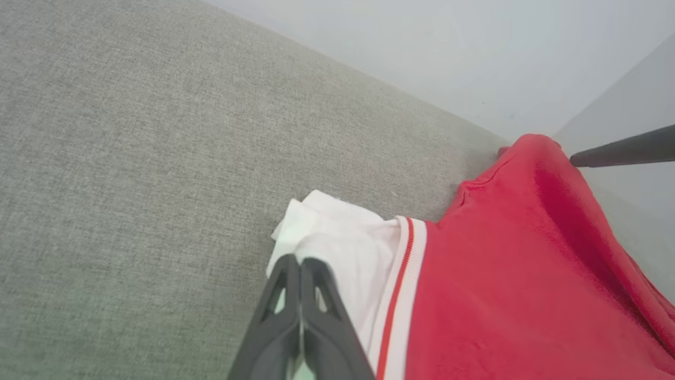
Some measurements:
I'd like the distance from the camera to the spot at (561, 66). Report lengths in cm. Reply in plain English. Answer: The depth of the spot at (561, 66) is 59.9 cm.
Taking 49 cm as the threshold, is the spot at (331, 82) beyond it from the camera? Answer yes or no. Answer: No
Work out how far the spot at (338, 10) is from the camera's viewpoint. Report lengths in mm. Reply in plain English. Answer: Seen from the camera, the spot at (338, 10) lies at a depth of 500 mm.
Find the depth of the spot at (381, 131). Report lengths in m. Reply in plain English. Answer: The spot at (381, 131) lies at roughly 0.263 m from the camera.
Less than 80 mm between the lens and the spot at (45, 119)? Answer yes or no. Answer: No
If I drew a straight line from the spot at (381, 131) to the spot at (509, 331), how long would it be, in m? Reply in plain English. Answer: A string stretched from the spot at (381, 131) to the spot at (509, 331) would measure 0.146 m.
